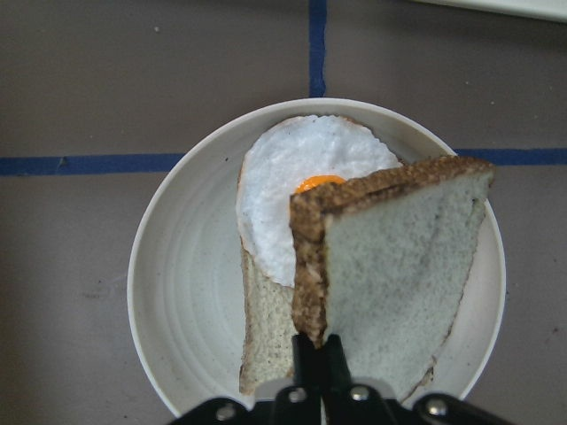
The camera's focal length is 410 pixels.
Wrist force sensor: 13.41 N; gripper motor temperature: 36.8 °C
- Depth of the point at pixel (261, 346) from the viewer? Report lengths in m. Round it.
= 0.22
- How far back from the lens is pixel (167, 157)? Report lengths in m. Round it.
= 0.22
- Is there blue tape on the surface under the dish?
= Yes, strips of blue tape run across the surface.
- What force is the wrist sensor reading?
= 13.41 N
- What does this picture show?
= It shows a robot gripper with a slice of bread over a fried egg and another slice of bread in a white dish.
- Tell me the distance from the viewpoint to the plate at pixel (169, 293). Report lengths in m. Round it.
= 0.22
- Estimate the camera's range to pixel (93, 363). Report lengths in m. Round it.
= 0.23
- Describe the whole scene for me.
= A round white dish sits on a grey-brown surface marked with blue lines. In it, a fried egg rests on a slice of bread, and a black gripper at the bottom edge is at a second slice that partly covers the egg. The edge of another white object shows at the top right.
